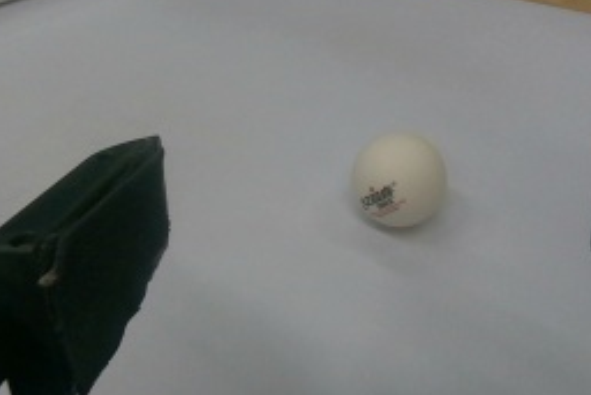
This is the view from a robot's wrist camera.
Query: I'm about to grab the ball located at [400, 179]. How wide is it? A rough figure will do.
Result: 4 cm
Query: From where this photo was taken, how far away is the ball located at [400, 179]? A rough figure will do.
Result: 20 cm
